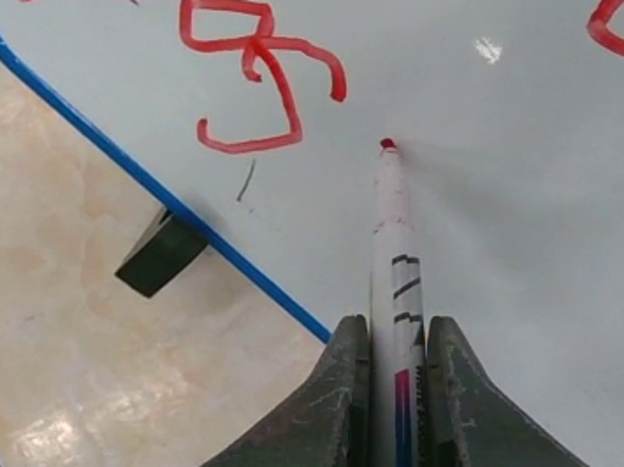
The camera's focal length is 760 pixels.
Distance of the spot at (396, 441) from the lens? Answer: It's 10.0 centimeters away.
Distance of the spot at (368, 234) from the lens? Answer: It's 20.5 centimeters away.
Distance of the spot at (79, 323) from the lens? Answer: It's 27.1 centimeters away.
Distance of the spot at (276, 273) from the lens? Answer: It's 23.2 centimeters away.
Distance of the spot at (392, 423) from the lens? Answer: It's 10.2 centimeters away.
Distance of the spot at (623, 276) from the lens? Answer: It's 17.0 centimeters away.
